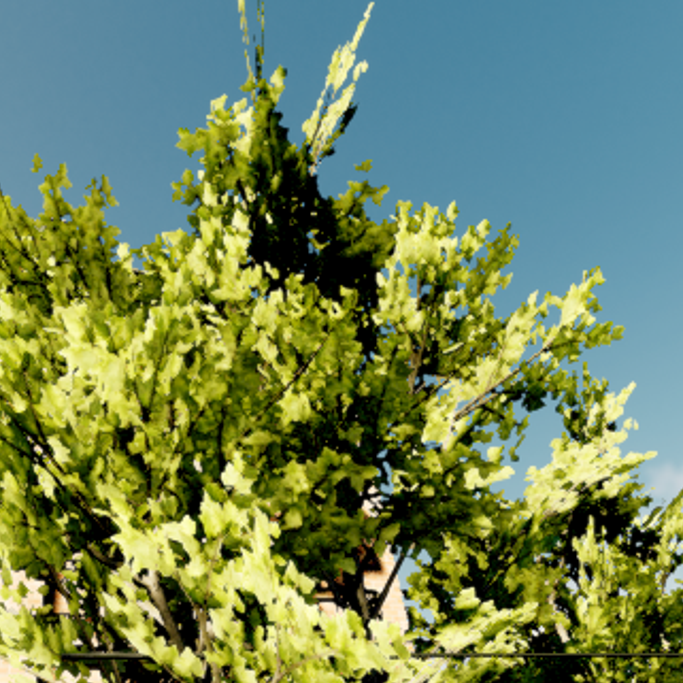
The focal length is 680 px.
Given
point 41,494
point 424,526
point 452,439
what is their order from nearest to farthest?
point 41,494 < point 424,526 < point 452,439

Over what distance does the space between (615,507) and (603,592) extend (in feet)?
5.48

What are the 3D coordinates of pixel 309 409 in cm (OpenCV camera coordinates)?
(-23, 53, 503)

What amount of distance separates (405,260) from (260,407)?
6.71 ft

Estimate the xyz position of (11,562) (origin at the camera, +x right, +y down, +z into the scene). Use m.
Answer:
(-1.34, 0.91, 2.70)

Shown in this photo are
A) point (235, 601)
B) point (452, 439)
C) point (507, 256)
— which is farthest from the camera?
point (507, 256)

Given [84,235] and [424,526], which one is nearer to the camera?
[424,526]

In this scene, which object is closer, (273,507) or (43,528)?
(43,528)

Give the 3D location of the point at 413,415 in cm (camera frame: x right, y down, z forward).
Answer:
(53, 56, 483)

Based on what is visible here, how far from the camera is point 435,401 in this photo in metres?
7.99

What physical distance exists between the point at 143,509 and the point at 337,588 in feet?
10.6

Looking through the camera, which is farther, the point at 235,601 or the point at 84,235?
the point at 84,235

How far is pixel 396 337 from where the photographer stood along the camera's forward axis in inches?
184

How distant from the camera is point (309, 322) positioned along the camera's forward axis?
201 inches

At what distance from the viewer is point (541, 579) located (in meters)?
9.62

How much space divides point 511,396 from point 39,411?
136 inches

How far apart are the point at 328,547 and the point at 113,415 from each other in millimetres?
1587

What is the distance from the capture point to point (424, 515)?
5074 mm

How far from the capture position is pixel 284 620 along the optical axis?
260 centimetres

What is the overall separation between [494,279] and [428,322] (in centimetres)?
207

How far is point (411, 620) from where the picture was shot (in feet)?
35.5

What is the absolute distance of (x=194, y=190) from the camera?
233 inches

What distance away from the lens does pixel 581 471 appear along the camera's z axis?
6.77m
